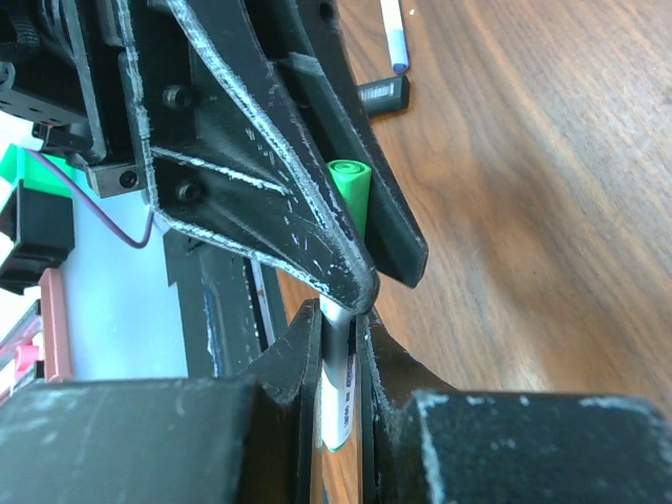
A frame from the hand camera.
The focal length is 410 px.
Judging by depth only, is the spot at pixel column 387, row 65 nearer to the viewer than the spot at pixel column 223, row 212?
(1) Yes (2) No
2
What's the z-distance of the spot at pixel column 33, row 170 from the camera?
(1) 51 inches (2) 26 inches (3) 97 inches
2
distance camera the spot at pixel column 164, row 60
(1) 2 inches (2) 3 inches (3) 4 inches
3
